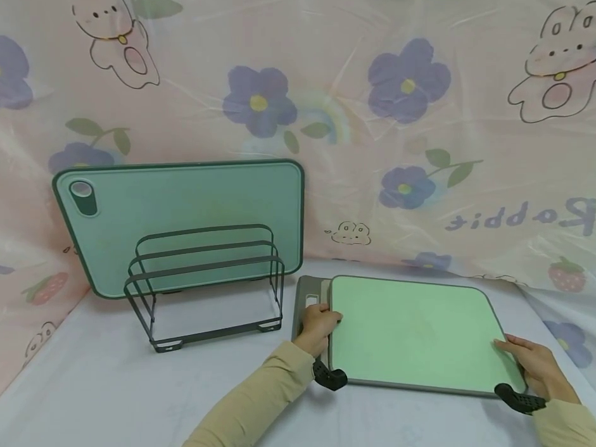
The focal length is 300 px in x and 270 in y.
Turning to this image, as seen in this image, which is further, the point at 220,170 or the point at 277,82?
the point at 220,170

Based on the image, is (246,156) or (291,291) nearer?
(246,156)

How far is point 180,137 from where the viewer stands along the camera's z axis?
1.680 ft

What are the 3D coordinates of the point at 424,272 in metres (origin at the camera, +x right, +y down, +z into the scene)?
(0.325, 0.141, 0.757)

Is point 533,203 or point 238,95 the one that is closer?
point 238,95

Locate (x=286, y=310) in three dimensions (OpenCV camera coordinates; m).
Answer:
(-0.024, 0.207, 0.629)

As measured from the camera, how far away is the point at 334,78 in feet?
1.400

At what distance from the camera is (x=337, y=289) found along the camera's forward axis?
0.644 m

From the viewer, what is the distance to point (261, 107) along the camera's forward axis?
0.465 meters

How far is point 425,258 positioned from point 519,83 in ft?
1.374

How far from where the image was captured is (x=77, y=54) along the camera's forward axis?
1.427 feet

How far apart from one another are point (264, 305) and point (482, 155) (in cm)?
51.4

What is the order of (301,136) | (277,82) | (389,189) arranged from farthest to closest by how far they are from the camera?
(389,189) > (301,136) > (277,82)

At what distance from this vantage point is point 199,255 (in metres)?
0.644

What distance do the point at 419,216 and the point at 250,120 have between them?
387 millimetres

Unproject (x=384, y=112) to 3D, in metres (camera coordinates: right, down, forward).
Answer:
(0.132, -0.187, 0.449)

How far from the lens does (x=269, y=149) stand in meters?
0.524

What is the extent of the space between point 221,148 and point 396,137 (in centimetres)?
29.7

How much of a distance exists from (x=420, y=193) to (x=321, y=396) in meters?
0.435

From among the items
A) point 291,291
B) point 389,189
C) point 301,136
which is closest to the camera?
point 301,136

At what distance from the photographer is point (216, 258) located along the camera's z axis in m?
0.657

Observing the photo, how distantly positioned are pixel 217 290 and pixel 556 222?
0.701 m

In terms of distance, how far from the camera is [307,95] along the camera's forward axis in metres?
0.450
